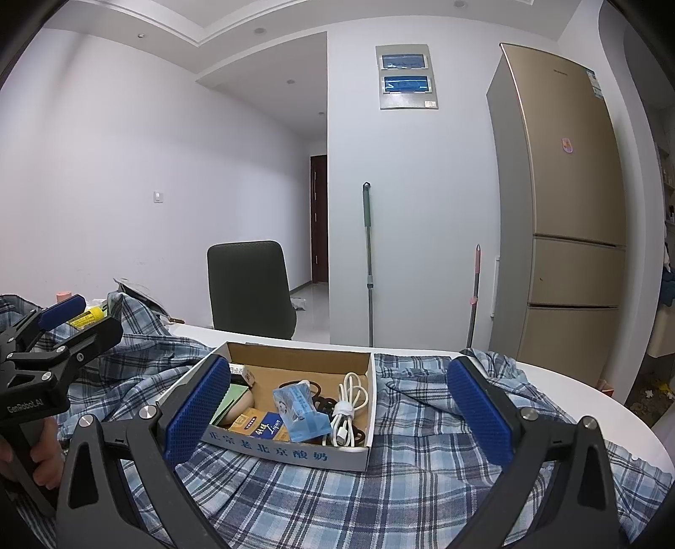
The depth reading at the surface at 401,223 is 1.32m.
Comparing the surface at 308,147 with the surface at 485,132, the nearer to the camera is the surface at 485,132.
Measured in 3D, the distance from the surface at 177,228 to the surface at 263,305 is 1.24m.
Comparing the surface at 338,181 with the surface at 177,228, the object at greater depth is the surface at 177,228.
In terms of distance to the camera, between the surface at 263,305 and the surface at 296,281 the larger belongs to the surface at 296,281.
